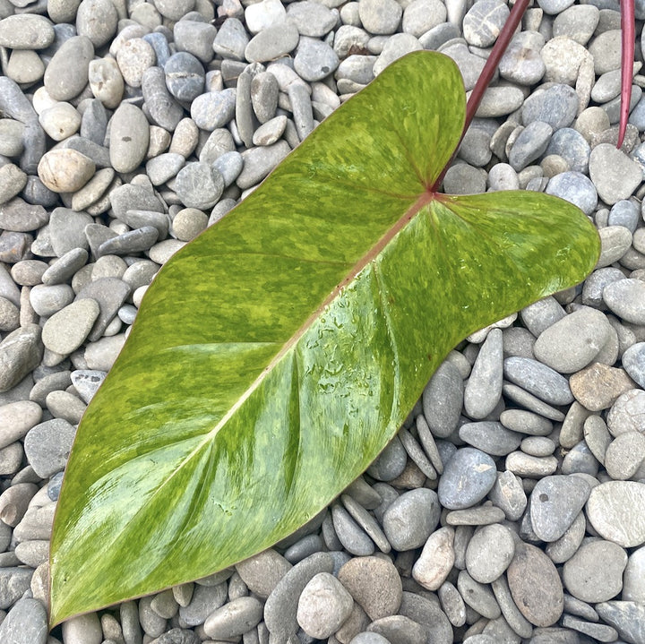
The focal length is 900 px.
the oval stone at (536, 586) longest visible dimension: 0.034 meters
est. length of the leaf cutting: 0.277 meters
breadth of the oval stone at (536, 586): 0.020 meters
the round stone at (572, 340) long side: 0.033 meters
